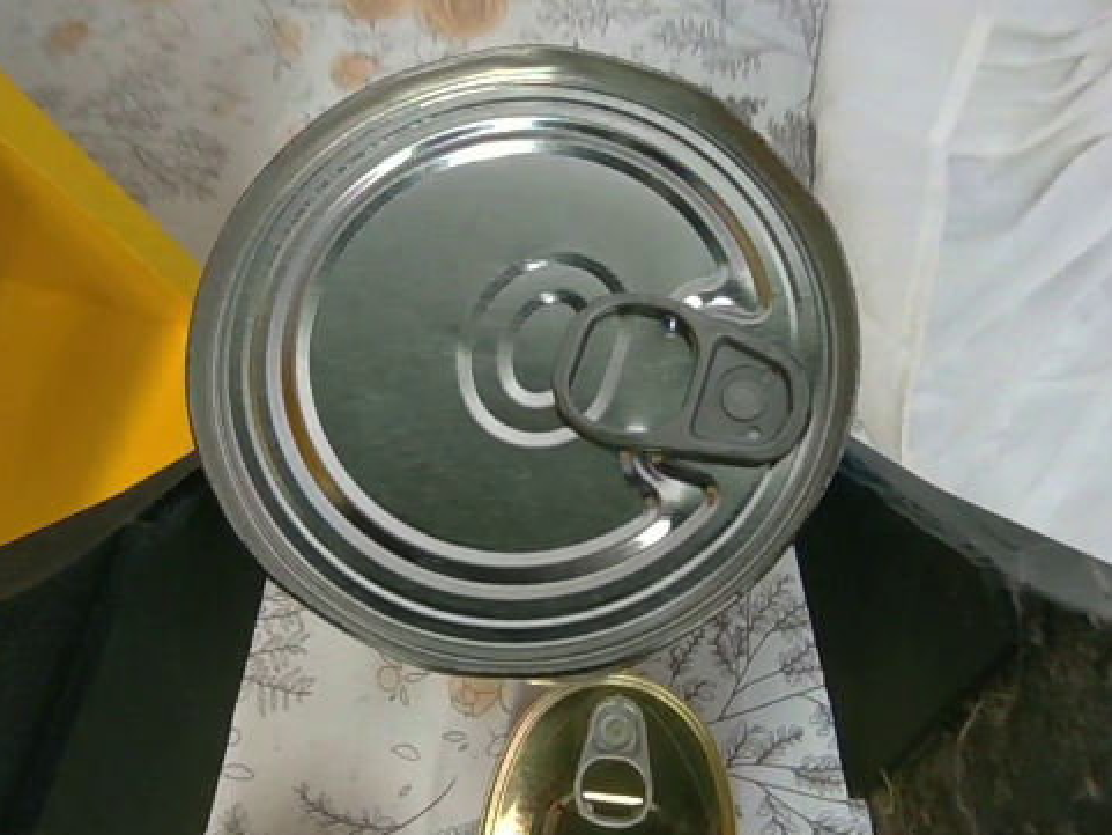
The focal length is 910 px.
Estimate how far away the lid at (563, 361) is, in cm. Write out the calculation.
Physical size ≈ 7.7 cm
Edge pixels: (190, 361), (856, 361)
Size in the image = 856 − 190 = 666 px
Depth = focal length × physical size ÷ size in the image = 910 × 7.7 ÷ 666 = 10.5 cm
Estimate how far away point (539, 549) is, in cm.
9.8
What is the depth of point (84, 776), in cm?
8.4
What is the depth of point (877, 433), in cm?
30.3
